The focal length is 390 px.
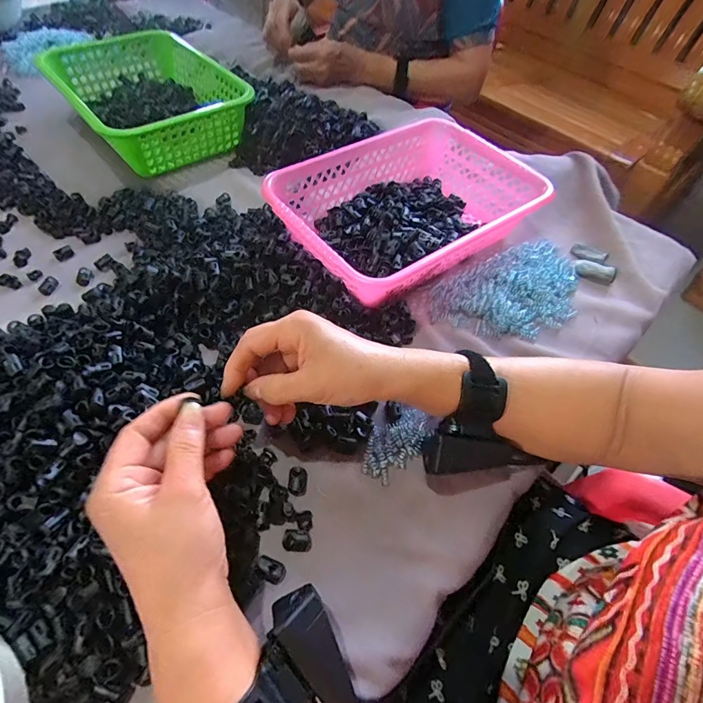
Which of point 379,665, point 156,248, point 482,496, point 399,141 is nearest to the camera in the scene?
point 379,665

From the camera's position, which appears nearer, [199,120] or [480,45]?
[199,120]

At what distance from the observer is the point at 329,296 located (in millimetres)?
416

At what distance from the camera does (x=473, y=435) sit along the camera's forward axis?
31.8cm

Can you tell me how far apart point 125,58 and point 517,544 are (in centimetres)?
93.4

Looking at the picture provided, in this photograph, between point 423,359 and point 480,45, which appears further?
point 480,45

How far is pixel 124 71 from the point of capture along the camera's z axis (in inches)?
26.77

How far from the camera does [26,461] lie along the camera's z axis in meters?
0.293

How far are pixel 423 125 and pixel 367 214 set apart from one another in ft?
0.580

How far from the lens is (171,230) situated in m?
0.484

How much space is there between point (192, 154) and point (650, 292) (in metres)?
0.656

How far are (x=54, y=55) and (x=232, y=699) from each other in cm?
86.2

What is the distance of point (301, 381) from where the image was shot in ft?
0.918

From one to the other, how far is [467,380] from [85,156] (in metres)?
0.650

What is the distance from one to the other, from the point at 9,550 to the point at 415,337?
37.7 cm

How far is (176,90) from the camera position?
0.680 meters

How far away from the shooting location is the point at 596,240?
0.543 m

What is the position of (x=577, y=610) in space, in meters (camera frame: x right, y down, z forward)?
(0.167, 0.192, 0.287)

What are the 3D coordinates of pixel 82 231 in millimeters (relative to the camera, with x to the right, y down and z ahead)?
(-330, -147, 484)

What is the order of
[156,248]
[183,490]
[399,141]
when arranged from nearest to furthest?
[183,490] → [156,248] → [399,141]

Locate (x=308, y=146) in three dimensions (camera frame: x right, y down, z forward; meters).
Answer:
(-0.065, -0.307, 0.591)

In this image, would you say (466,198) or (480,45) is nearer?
(466,198)

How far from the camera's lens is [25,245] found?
47.0cm
